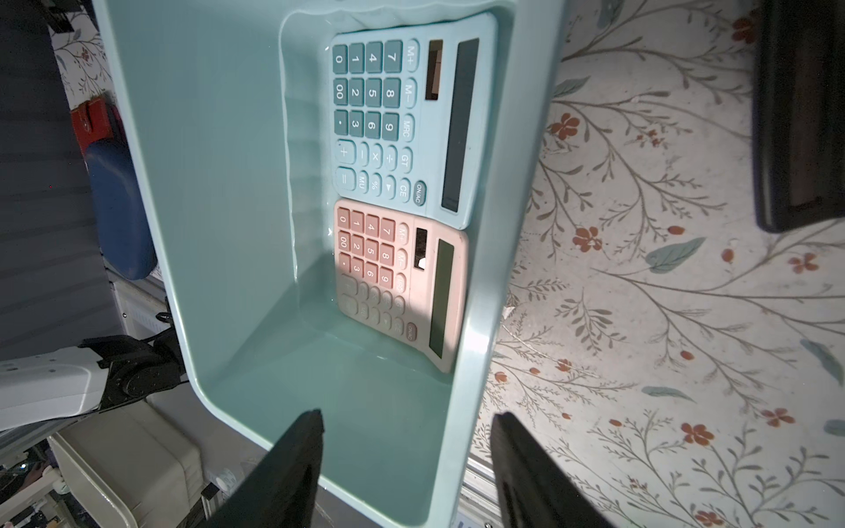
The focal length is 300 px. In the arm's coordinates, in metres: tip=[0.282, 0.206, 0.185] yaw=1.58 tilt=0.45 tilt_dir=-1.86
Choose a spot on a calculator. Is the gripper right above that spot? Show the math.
Calculator: at (412, 78)
Spot straight below the gripper: (500, 255)
Error right in the picture ≈ -0.069 m
Error up in the picture ≈ 0.124 m
Picture right, in the arm's axes = (cos(yaw), sin(yaw)) = (cos(1.58), sin(1.58)) = (-0.009, 1.000)
Picture up, in the arm's axes = (-sin(yaw), cos(yaw)) = (-1.000, -0.009)
Move = error right × picture right + error up × picture up = -0.069 × (-0.009, 1.000) + 0.124 × (-1.000, -0.009) = (-0.123, -0.070) m
Goal = tip + move = (0.282, 0.206) + (-0.123, -0.070) = (0.159, 0.136) m
Distance to move = √((-0.123)² + (-0.070)²) = 0.142 m
Lined up (within 0.02 m)? 0.142 ≥ 0.02, so no
